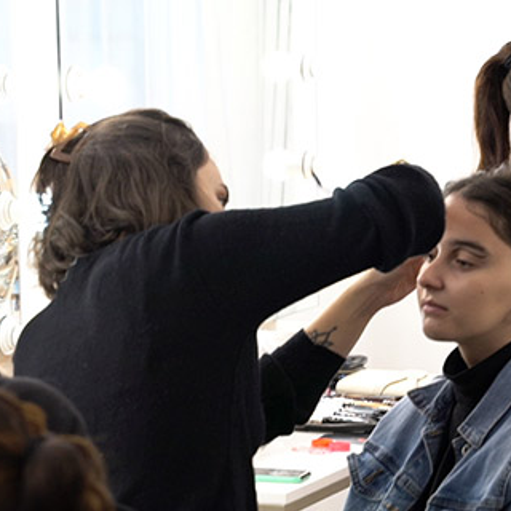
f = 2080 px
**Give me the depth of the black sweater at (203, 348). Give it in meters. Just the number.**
2.29

